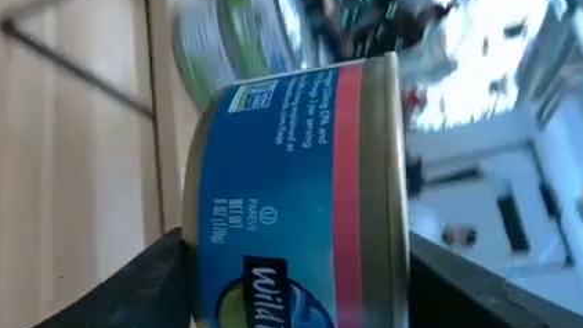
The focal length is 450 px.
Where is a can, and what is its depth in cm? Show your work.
Position in the image: (297, 237)
Edge pixels: (186, 240), (406, 230)
Span in the image = sqrt((406 - 186)^2 + (240 - 230)^2) = 220 px
True span: about 4.2 cm
Depth = focal length * true span / span in the image = 450 * 4.2 / 220 = 8.6 cm
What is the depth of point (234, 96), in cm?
10.0
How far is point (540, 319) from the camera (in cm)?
6.1
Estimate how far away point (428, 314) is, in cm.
7.9
